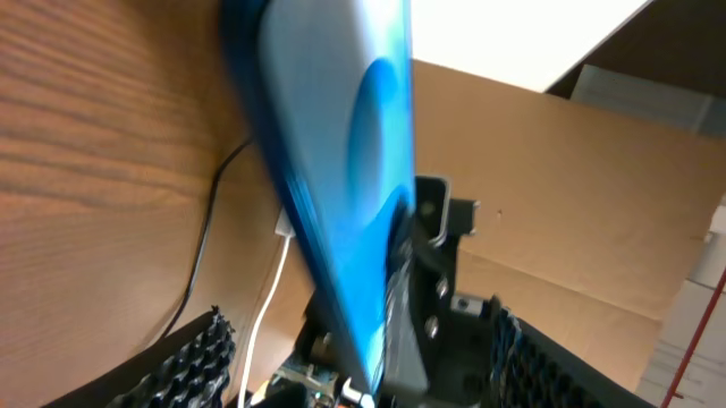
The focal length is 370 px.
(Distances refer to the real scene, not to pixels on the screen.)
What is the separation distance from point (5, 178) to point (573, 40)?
2.191 ft

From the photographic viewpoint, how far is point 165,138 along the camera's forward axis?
27.7 centimetres

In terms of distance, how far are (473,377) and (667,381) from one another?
3.29 metres

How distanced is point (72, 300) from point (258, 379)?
53.8 centimetres

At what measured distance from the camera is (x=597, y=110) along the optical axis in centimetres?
79.6

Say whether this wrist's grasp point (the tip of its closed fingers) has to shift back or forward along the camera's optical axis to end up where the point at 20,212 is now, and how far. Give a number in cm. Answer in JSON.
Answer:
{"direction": "forward", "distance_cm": 10.1}

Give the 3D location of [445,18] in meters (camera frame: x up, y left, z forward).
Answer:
(0.320, -0.136, 0.630)

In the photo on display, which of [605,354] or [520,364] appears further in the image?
[605,354]

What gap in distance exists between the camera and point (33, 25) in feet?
0.57

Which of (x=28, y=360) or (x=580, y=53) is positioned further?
(x=580, y=53)

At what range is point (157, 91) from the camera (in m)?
0.25

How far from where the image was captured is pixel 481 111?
0.86 meters

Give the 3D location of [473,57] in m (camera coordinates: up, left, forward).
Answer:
(0.306, -0.223, 0.763)

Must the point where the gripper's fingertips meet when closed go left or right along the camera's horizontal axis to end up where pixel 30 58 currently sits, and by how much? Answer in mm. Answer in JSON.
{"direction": "left", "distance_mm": 162}

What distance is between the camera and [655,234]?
784 millimetres

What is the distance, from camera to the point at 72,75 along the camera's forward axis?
0.646ft

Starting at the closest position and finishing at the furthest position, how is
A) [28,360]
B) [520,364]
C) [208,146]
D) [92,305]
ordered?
[520,364]
[28,360]
[92,305]
[208,146]

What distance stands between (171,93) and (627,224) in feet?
2.94

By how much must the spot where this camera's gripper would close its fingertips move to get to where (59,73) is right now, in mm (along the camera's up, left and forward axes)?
(103, 160, 96)

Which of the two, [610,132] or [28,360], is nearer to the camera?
[28,360]

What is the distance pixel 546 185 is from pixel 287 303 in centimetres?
62.3

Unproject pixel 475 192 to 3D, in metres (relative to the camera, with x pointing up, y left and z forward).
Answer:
(0.029, -0.261, 0.877)

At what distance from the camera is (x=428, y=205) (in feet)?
0.76

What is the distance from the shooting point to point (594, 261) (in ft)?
2.69

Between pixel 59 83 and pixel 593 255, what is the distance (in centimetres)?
93.6

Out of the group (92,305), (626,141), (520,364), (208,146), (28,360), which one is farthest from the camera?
(626,141)

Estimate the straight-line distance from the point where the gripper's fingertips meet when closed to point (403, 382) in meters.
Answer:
0.08
